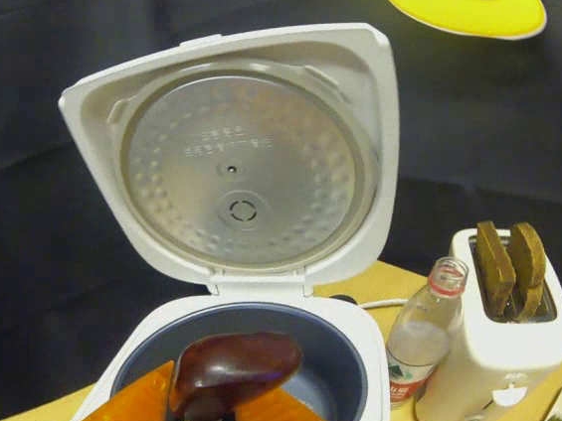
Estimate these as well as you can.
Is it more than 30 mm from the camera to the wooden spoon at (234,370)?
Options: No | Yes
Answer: Yes
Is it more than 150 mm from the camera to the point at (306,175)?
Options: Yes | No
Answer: Yes
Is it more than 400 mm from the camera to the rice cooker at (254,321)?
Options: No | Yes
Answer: No
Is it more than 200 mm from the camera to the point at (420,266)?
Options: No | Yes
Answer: Yes
